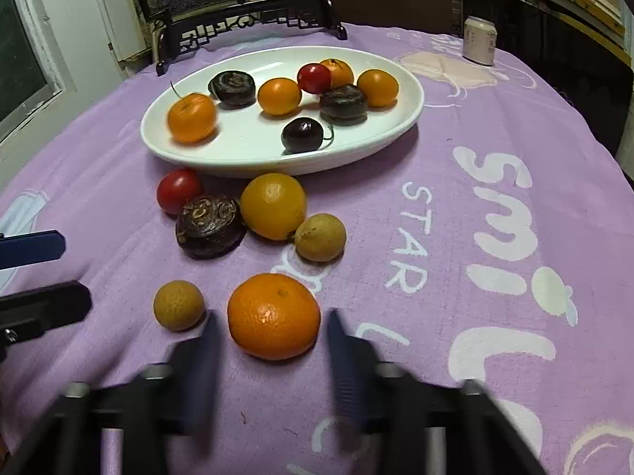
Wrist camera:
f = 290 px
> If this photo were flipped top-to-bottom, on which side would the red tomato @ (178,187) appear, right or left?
Left.
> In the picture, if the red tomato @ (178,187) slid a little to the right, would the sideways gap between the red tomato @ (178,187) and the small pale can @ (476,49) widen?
No.
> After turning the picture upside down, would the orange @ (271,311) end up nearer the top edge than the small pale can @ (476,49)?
Yes.
